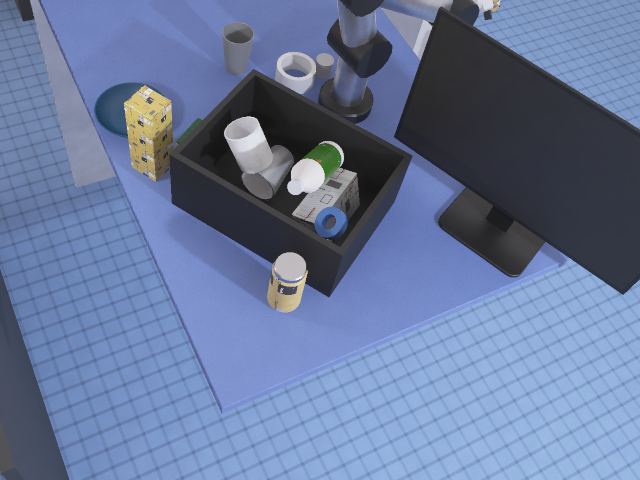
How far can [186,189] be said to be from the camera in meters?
1.48

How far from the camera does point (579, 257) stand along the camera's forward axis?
59.84 inches

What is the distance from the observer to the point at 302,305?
1472 millimetres

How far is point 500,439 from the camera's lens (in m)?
2.36

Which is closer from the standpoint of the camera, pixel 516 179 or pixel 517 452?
pixel 516 179

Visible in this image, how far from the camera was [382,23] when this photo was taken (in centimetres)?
196.8

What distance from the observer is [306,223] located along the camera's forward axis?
1.46 m

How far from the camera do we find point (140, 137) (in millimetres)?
1482

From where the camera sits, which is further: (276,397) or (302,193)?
(276,397)

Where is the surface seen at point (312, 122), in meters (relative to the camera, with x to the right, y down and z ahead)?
(-0.016, -0.258, 1.577)

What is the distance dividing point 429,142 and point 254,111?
407 mm

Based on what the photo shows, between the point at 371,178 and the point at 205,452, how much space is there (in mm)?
1096

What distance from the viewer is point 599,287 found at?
274.5 centimetres

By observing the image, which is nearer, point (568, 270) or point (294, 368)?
point (294, 368)

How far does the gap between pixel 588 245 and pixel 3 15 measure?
2651 millimetres

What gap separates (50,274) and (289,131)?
122.8 centimetres

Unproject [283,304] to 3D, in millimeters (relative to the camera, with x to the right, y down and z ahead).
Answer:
(-72, 128, 1422)
